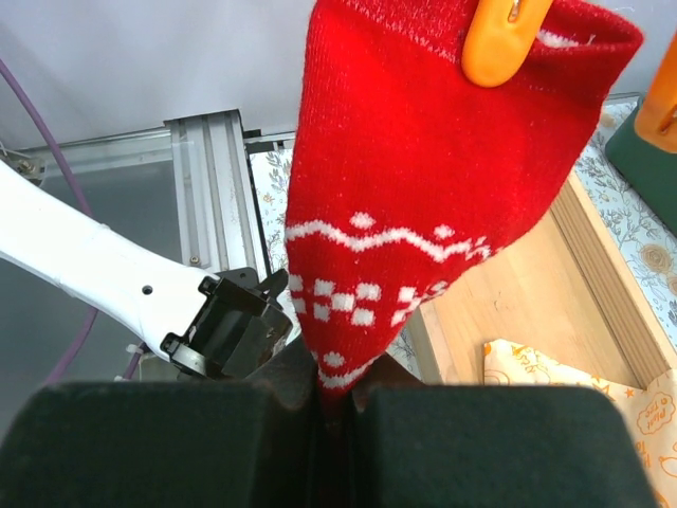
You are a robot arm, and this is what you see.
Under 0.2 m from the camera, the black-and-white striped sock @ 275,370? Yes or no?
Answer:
I don't see the black-and-white striped sock anywhere in the frame.
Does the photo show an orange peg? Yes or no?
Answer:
yes
